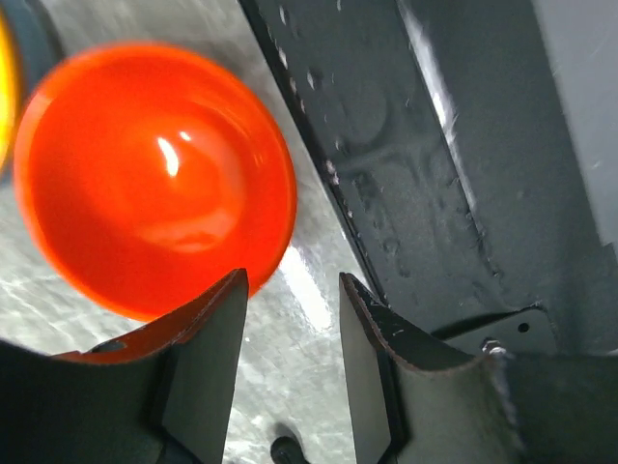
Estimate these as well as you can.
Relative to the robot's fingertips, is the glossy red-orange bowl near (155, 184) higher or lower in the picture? Higher
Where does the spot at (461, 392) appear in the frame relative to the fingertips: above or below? Below
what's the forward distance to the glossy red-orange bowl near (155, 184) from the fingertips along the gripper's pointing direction 5.3 cm
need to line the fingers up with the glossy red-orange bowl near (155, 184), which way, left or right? Left
